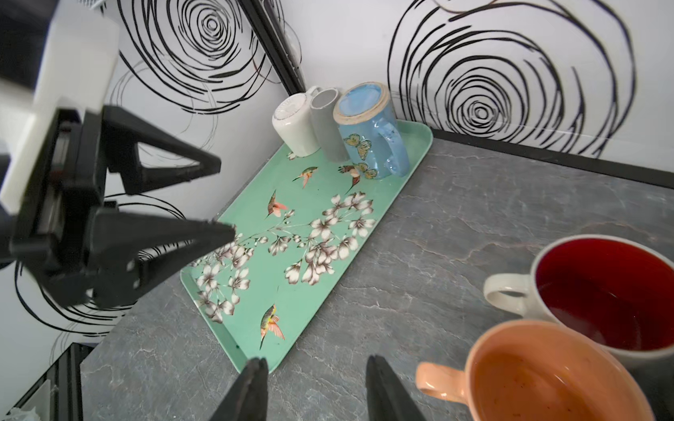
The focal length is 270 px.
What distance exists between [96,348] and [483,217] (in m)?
0.71

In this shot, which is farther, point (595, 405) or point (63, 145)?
point (595, 405)

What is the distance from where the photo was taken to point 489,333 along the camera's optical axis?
0.20 metres

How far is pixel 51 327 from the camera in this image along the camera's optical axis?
1.588ft

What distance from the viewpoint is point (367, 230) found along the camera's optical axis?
0.40 metres

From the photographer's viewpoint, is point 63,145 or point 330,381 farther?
point 330,381

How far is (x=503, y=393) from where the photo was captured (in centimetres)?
24.4

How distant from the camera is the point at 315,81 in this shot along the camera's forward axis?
2.143 ft

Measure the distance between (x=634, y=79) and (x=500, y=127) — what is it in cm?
13.7

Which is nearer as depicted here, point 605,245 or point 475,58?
point 605,245

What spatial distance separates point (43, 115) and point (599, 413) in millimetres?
356

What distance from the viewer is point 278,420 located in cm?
30.4

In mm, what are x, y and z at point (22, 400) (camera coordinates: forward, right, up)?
(478, -628, -355)

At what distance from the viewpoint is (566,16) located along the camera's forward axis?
29.8cm

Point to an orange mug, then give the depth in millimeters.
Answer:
(543, 393), 237 millimeters

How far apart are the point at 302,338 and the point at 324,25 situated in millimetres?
518

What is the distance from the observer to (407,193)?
0.42 metres

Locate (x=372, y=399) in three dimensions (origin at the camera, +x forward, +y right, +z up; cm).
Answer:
(8.7, 1.1, -5.7)
